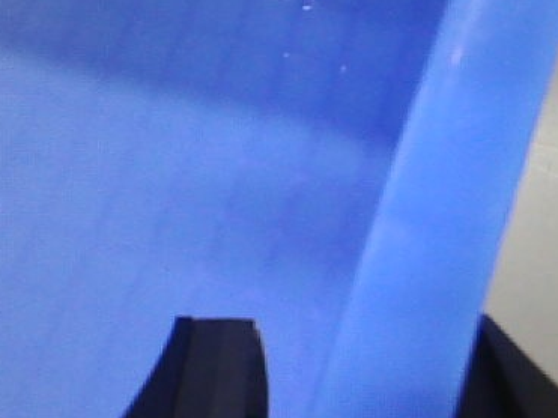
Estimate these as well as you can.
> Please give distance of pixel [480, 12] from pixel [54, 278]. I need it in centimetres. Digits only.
19.2
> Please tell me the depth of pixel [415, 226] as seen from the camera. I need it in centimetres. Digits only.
10.6
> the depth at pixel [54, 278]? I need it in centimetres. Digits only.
25.9
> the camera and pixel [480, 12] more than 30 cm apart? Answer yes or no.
no
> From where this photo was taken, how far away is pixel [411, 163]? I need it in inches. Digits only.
4.3
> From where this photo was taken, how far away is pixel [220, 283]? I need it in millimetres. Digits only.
251
